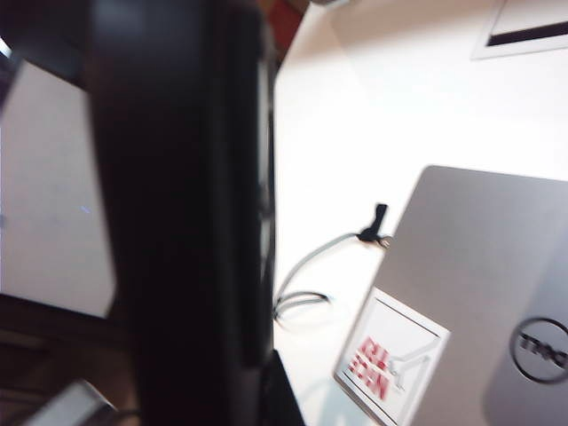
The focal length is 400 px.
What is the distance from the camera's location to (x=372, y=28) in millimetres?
622

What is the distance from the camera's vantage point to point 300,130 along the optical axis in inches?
27.18

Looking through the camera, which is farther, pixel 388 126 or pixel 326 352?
pixel 388 126

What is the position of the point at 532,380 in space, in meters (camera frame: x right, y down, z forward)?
(0.153, 0.106, 0.255)

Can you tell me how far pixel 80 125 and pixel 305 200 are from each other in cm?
193.7

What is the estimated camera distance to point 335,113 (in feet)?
2.028

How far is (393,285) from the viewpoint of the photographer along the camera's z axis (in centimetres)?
37.3

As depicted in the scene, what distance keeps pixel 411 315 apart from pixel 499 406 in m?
0.096

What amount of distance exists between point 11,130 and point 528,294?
2.338 meters

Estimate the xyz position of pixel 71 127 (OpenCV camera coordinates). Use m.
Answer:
(-1.127, -0.436, 2.100)

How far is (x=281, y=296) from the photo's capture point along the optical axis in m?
0.547

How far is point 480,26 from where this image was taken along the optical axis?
43.8 centimetres

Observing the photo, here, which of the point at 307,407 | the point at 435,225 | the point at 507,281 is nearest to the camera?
the point at 507,281

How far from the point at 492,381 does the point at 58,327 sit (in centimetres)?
273.1

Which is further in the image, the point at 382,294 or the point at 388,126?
the point at 388,126

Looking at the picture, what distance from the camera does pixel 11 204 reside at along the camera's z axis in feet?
6.732

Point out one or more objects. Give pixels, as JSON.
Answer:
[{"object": "phone", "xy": [177, 203]}]

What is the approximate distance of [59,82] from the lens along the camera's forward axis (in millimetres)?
2040
